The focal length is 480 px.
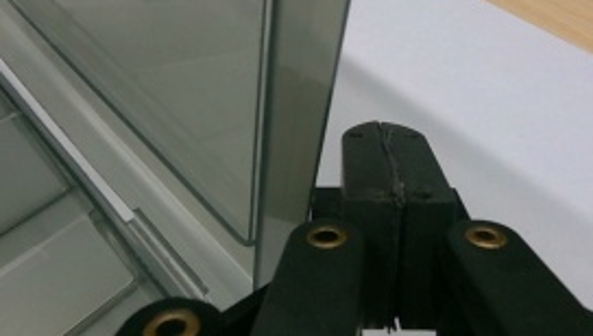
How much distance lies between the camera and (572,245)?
6.24 inches

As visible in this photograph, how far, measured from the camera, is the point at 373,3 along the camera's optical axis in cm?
24.0

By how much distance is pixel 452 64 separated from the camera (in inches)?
8.37

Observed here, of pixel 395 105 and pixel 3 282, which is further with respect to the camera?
pixel 395 105

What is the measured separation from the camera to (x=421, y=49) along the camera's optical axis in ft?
0.720

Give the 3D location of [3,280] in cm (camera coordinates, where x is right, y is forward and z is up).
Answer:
(-6.7, 11.7, -2.6)

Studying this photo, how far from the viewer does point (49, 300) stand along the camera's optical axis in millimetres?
133

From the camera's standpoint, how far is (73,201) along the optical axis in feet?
0.586

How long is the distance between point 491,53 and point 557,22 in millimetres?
82

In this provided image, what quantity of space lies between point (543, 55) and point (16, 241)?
23.0 cm

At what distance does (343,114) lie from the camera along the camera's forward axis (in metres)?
0.198

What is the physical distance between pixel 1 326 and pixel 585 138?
0.206 metres

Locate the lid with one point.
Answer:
(206, 25)

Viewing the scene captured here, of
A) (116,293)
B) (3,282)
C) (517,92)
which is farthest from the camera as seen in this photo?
(517,92)

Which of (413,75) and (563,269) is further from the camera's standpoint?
(413,75)

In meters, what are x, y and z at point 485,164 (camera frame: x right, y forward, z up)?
(0.074, 0.180, 0.001)

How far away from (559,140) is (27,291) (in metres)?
0.188

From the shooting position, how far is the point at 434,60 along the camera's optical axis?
21.4cm
